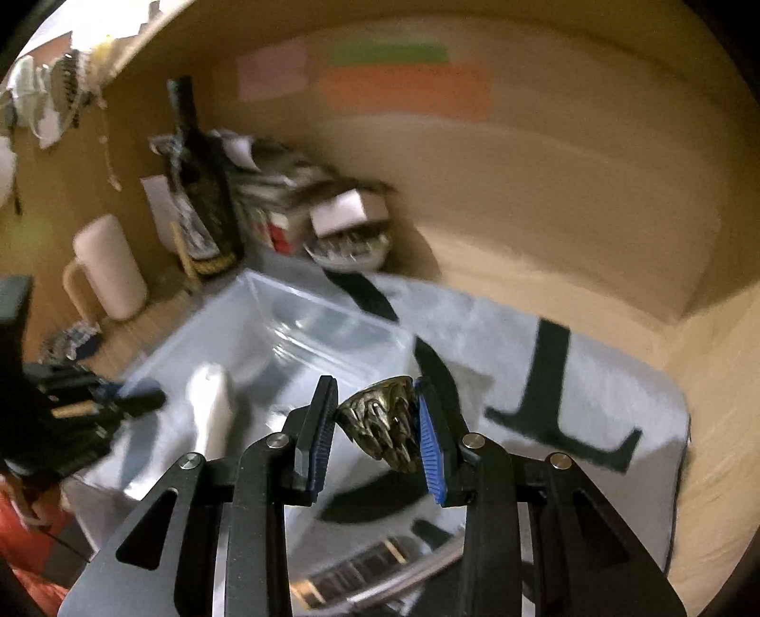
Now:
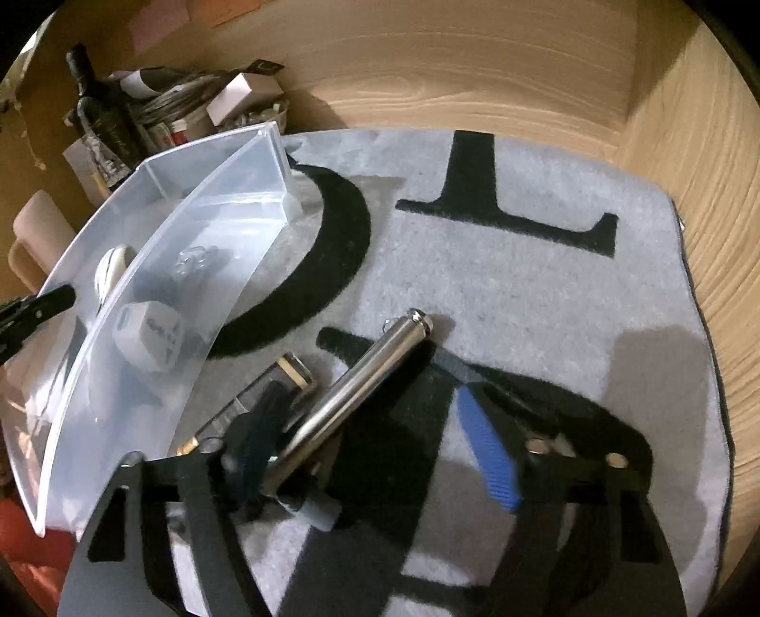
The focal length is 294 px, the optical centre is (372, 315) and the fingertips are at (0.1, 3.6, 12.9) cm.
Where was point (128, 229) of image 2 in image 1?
[221, 341]
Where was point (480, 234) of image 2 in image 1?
[539, 453]
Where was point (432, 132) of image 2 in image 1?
[520, 316]
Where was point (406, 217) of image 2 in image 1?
[489, 427]
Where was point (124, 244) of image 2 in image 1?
[221, 365]
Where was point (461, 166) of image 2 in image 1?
[538, 374]
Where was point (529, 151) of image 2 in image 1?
[594, 359]
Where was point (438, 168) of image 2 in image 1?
[521, 372]
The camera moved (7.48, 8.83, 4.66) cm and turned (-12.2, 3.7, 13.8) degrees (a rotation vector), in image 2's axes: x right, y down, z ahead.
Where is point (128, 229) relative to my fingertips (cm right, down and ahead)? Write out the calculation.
Match in image 1: (221, 341)
Lens distortion: too large to triangulate
Depth by eye ≈ 19.2 cm
Right of the camera ≈ -22.5 cm
Down from the camera ≈ -7.9 cm
From the fingertips = (right, down, depth) − fingertips = (-22.5, -7.9, 19.2) − (0.1, 3.6, 12.9) = (-22.6, -11.5, 6.3) cm
Between the fingers? no
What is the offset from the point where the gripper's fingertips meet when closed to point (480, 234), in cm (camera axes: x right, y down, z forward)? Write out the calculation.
Match in image 1: (539, 453)
Lens distortion: too large to triangulate
Depth by eye ≈ 17.5 cm
Right of the camera ≈ 7.0 cm
Down from the camera ≈ -5.2 cm
From the fingertips = (right, down, depth) − fingertips = (7.0, -5.2, 17.5) − (0.1, 3.6, 12.9) = (6.9, -8.8, 4.6) cm
Between the fingers? no
